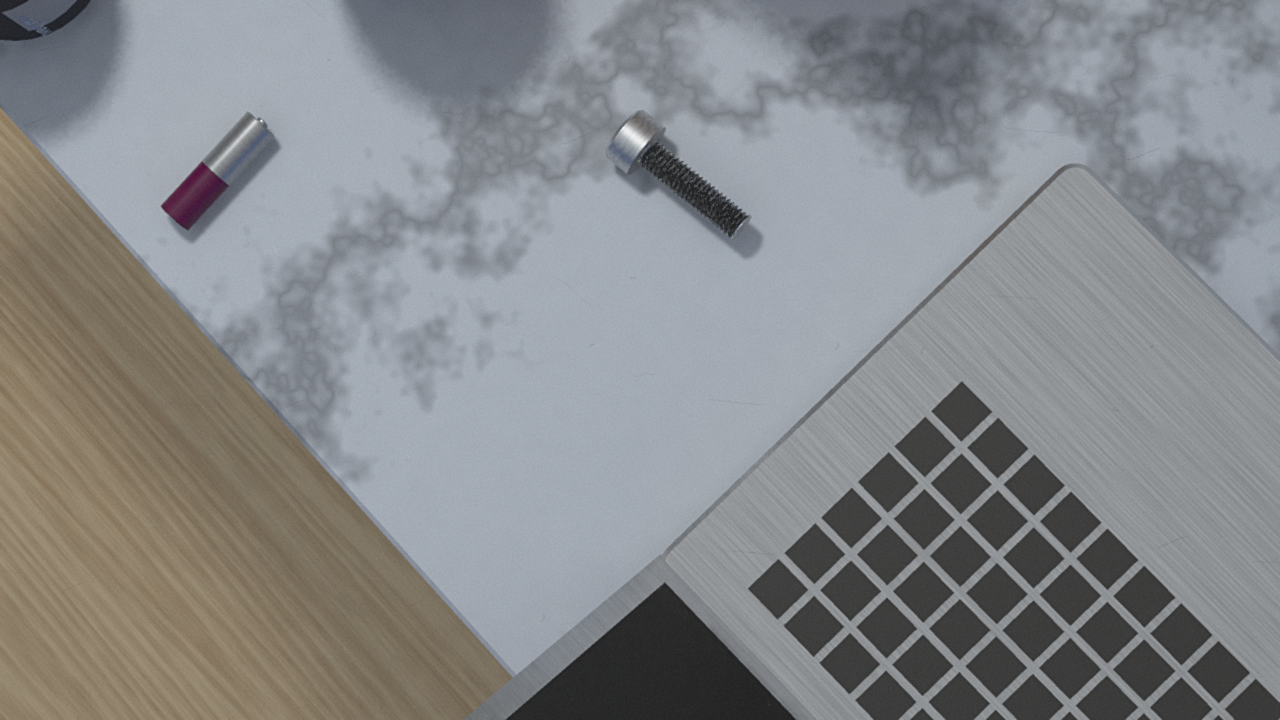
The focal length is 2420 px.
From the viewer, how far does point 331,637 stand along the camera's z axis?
1646 mm

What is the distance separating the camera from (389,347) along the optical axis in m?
0.930

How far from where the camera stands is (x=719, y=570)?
90.1 cm

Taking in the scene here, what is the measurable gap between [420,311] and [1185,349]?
28.9 cm

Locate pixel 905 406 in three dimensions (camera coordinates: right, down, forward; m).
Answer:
(0.099, 0.017, 0.901)

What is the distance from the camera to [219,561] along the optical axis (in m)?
1.656

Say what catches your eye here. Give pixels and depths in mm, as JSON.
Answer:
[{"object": "bolt", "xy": [672, 171], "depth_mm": 912}]

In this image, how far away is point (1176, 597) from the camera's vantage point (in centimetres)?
88.7

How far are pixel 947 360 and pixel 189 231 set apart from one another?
0.297 meters

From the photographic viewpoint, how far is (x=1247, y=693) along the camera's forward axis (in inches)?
34.71

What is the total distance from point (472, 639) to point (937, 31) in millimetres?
813

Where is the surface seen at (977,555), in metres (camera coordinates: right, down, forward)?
(0.125, 0.072, 0.893)

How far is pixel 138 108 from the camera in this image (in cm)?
94.5

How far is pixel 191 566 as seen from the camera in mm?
1657

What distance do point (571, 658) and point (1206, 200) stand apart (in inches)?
11.72
